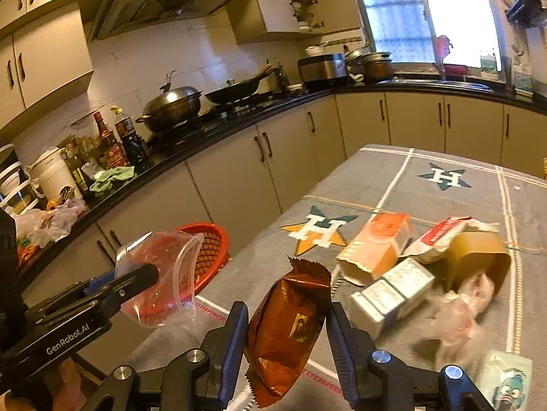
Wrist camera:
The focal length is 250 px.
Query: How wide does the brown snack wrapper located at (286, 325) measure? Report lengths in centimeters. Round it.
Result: 3 centimeters
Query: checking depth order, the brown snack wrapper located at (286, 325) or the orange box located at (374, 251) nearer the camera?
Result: The brown snack wrapper
